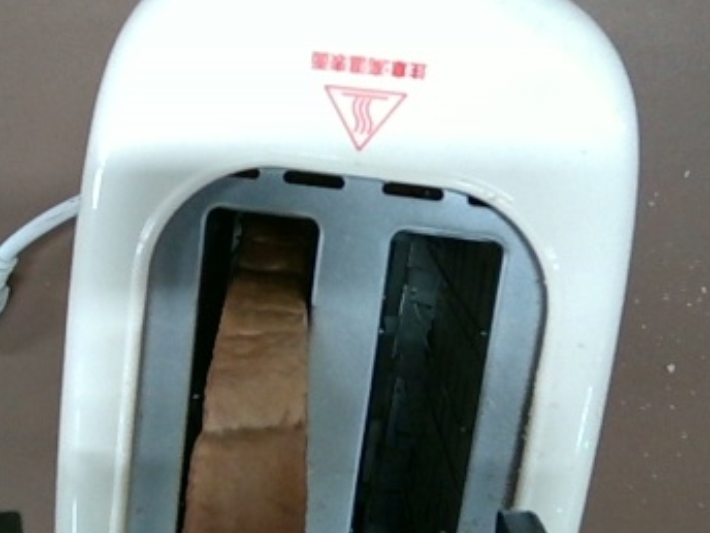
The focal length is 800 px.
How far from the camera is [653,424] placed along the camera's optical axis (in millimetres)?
363

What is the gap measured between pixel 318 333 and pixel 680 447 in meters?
0.24

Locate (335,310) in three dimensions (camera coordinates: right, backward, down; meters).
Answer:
(-0.005, -0.183, 0.010)

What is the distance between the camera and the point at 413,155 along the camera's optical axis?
0.561 feet

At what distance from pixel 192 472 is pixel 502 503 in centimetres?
9.0

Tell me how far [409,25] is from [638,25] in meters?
0.19

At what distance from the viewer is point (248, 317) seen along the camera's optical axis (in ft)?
0.56

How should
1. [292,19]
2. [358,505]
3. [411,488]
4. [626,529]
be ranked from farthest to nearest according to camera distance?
[626,529] → [411,488] → [358,505] → [292,19]

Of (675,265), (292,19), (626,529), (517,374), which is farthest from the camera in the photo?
(626,529)

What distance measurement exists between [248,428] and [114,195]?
0.208ft

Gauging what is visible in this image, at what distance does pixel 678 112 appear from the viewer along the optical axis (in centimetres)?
33.2

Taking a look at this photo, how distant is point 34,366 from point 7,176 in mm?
84

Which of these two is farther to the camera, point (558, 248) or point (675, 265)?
point (675, 265)

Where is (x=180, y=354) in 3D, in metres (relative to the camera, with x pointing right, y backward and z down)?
(-0.040, -0.184, 0.020)

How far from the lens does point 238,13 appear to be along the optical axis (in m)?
0.16

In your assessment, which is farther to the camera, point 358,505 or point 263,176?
point 358,505

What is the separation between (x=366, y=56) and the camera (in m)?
0.17

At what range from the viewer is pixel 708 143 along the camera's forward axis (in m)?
0.34

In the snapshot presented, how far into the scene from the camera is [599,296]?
0.594 ft

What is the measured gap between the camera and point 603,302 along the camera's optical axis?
0.18 m

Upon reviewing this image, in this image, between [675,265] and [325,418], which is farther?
[675,265]

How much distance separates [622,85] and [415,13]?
4.8 cm

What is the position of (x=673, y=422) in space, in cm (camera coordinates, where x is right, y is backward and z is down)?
(14.0, -36.3, 6.8)
